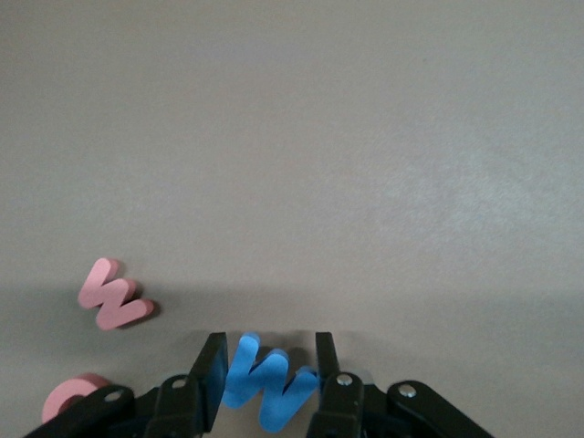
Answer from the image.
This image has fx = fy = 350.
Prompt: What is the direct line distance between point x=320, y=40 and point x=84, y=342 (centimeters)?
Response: 20.2

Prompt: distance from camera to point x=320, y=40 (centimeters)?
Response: 19.2

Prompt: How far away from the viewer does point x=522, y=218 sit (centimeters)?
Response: 17.7

